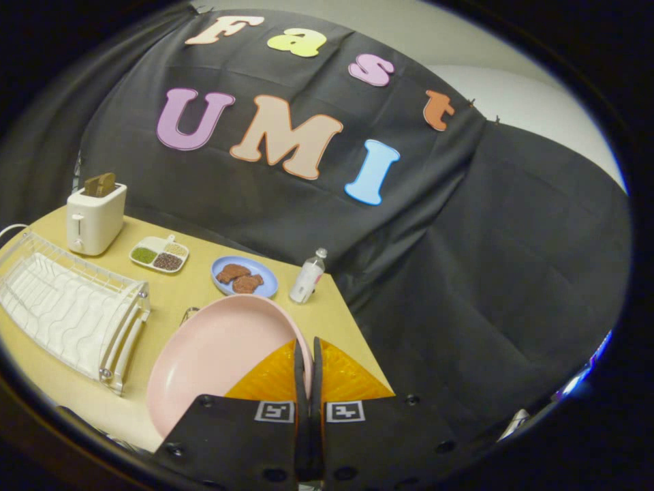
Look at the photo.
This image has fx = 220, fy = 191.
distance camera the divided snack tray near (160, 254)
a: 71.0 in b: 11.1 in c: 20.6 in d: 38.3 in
c
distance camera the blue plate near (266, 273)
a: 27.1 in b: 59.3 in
a
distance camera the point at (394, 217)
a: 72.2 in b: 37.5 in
b
